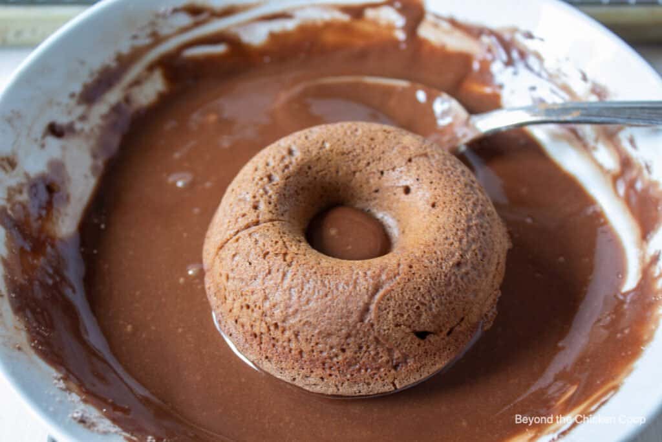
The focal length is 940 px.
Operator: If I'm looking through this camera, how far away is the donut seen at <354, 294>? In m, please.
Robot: About 0.234 meters.
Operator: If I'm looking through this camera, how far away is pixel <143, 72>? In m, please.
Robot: About 0.305 meters.
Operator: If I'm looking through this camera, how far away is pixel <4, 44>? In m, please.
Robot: About 0.330 meters.
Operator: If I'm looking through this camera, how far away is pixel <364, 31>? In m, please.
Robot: About 0.317 meters.
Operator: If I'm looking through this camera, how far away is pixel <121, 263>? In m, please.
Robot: About 0.268 meters.
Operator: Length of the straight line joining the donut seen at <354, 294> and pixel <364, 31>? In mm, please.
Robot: About 117 millimeters.
